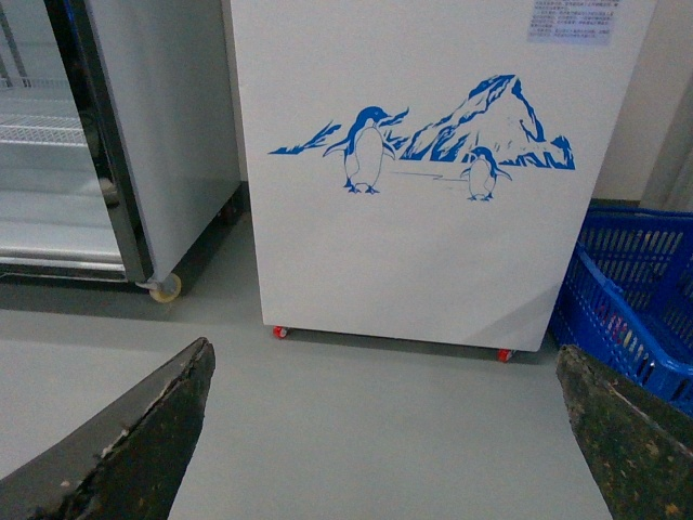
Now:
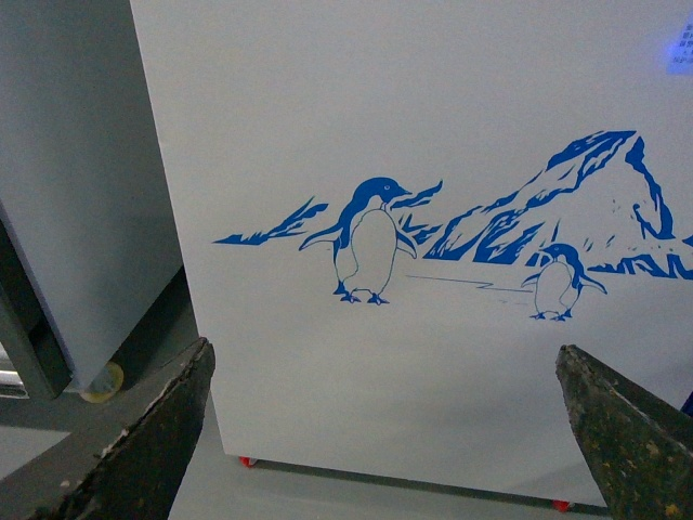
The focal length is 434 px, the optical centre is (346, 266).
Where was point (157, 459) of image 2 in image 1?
on the gripper
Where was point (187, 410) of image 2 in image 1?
on the gripper
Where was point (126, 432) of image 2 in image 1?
on the gripper
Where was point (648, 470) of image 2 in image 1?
on the gripper
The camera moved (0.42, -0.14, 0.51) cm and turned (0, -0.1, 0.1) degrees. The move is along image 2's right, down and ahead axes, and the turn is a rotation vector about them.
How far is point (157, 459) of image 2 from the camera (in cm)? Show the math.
In image 1: it moves with the camera, so can't triangulate
Depth ≈ 7.6 cm
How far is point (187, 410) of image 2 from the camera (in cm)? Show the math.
In image 1: it moves with the camera, so can't triangulate
Depth ≈ 8.6 cm
